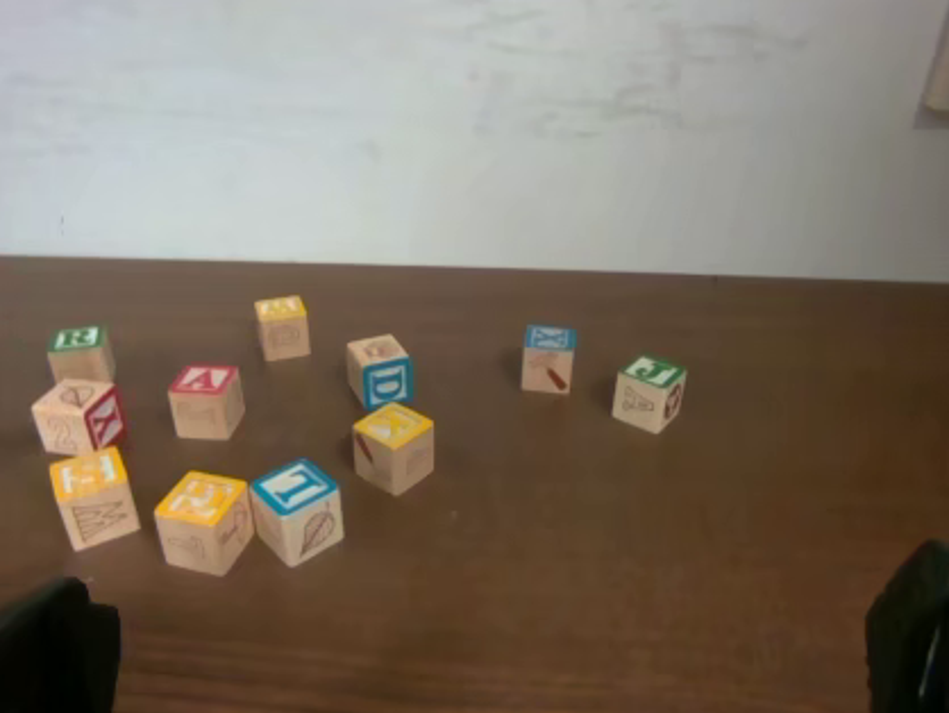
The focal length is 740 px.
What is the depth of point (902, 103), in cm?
56.7
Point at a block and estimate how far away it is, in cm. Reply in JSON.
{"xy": [294, 493], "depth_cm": 33.1}
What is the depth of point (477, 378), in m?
0.480
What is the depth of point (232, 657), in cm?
29.2
